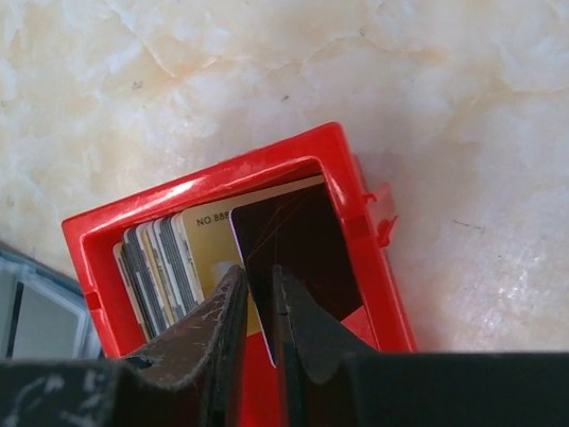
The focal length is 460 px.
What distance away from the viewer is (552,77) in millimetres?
193

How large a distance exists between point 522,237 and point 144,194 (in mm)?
162

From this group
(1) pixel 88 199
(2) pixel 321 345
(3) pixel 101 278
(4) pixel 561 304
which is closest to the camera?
(2) pixel 321 345

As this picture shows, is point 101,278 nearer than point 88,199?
Yes

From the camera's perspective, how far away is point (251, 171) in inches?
5.90

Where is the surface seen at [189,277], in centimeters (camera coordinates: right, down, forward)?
(-3.4, 2.3, 16.3)

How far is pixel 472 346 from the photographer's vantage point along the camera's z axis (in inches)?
8.59

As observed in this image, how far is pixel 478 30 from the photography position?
0.199 meters

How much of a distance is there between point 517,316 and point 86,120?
0.824 feet

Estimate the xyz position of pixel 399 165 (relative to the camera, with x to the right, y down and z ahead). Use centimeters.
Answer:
(5.4, -2.3, 21.6)

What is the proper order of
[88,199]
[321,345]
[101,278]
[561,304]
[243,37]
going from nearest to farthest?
[321,345] < [101,278] < [561,304] < [243,37] < [88,199]

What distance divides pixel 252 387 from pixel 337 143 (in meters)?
0.091

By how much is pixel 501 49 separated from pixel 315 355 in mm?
176

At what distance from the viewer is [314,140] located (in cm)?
14.3

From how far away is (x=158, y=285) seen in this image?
0.569ft

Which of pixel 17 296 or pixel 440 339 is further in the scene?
pixel 17 296

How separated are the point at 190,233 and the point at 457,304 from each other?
0.134m

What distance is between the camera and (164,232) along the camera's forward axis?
166mm

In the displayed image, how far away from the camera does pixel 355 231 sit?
143 millimetres

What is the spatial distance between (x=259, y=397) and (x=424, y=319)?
9.7 centimetres

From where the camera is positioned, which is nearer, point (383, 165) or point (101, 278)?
point (101, 278)

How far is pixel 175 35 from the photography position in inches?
9.52

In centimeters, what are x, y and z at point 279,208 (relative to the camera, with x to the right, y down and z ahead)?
(-0.2, -0.2, 14.7)
